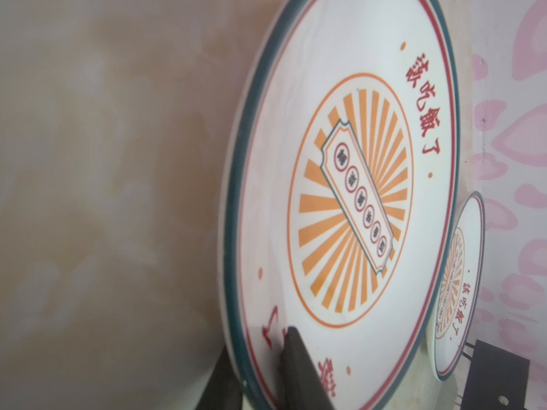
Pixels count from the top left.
### Of point (x=462, y=276) and point (x=136, y=340), which has the smaller depth?
Point (x=136, y=340), by the look of it.

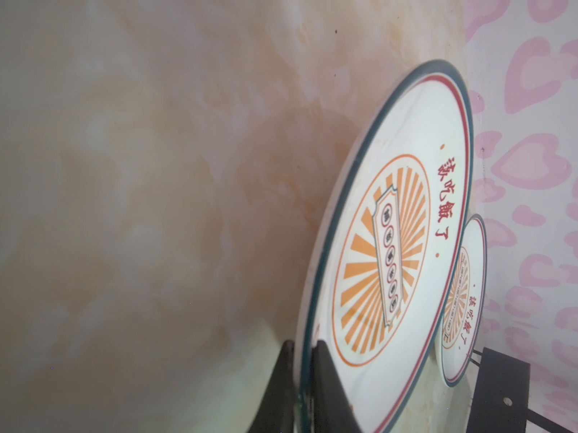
### Of point (x=349, y=93) and point (x=277, y=284), which has the smaller depth?
Point (x=277, y=284), by the look of it.

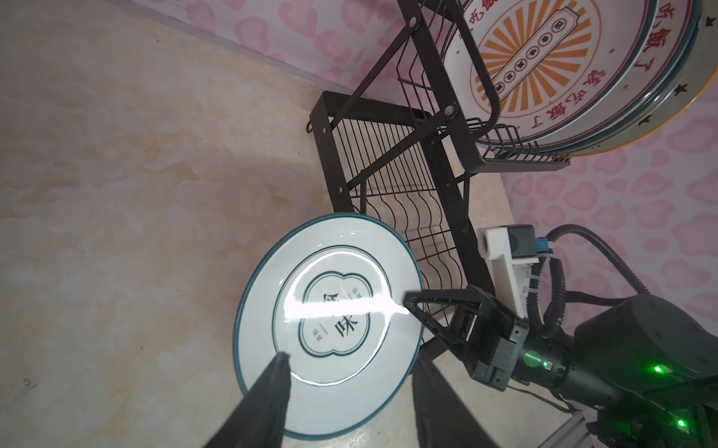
### Of point (x=604, y=177) and point (x=515, y=202), which has the smaller depth?
Point (x=604, y=177), by the look of it.

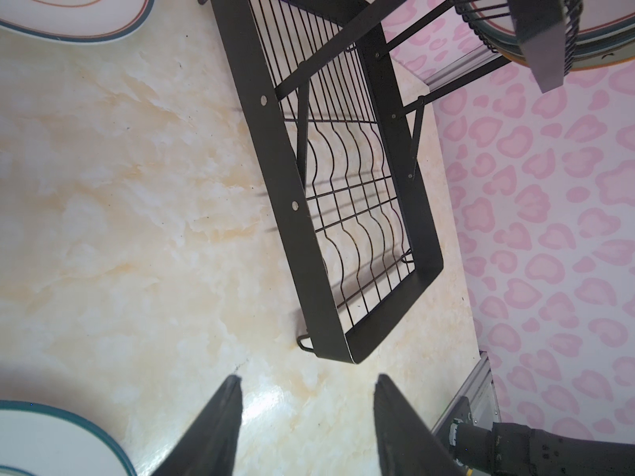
### Of point (x=173, y=455) and point (x=291, y=335), which has the smaller depth?
Point (x=173, y=455), by the look of it.

